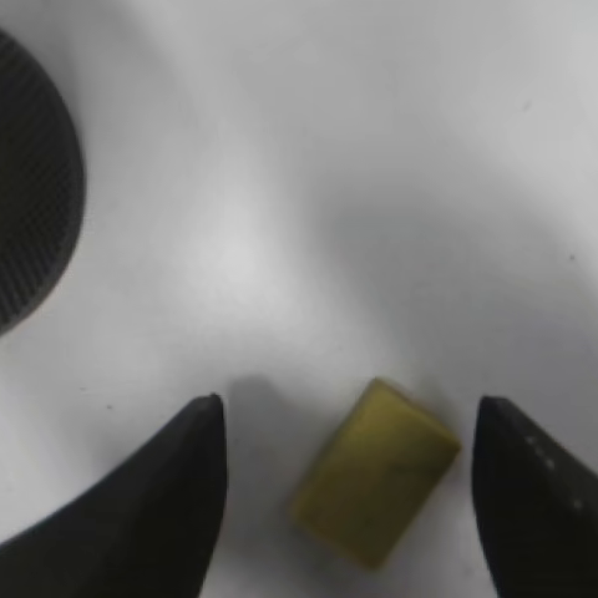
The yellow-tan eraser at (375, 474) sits 5.1 inches from the camera.
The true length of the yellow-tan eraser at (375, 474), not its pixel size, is 1.4 inches.
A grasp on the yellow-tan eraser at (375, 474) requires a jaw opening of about 0.9 inches.
